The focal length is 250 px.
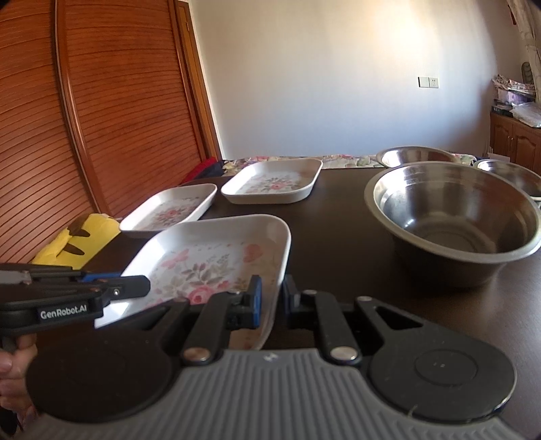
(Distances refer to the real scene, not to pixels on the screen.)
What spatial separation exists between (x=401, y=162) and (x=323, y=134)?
1850mm

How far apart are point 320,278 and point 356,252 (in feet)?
0.163

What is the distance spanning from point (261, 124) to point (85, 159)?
5.743 feet

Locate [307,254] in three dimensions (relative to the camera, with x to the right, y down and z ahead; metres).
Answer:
(0.036, 0.033, 0.250)

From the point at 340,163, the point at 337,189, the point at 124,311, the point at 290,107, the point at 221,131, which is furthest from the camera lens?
the point at 221,131

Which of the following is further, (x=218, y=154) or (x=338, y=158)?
(x=218, y=154)

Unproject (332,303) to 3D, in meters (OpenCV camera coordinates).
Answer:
(0.022, 0.030, 0.087)

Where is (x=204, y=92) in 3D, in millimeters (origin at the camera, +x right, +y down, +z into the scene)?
(-651, -1246, 2121)

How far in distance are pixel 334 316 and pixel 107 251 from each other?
0.387 metres

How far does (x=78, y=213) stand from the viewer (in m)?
0.716

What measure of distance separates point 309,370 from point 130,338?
49 millimetres

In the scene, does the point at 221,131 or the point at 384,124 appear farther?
the point at 221,131

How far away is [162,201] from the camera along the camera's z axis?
0.457 meters

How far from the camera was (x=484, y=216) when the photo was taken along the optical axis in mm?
196

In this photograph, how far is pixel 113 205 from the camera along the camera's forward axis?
2.758 feet

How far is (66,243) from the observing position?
0.580m

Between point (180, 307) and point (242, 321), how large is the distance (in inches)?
1.04

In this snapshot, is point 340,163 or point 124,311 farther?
point 340,163

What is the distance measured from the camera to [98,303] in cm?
13.0

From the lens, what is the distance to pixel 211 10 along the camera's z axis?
170.3 cm

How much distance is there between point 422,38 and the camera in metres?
1.309

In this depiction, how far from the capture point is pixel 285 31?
1.672 m

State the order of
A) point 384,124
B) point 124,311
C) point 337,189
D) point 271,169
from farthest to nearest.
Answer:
point 384,124, point 271,169, point 337,189, point 124,311
